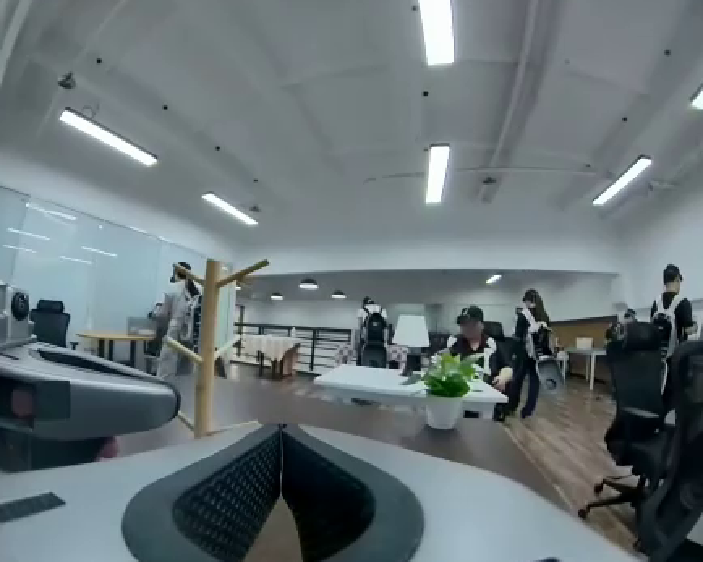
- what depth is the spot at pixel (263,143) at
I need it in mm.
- 3256 millimeters.
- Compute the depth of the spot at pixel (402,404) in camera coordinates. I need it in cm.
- 107.6 centimeters.
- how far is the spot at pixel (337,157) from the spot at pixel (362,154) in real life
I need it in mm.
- 381 millimeters.
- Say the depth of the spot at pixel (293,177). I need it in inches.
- 163.3 inches.
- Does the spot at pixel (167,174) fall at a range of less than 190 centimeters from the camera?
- No.
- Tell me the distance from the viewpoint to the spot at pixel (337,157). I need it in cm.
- 371.6 centimeters.
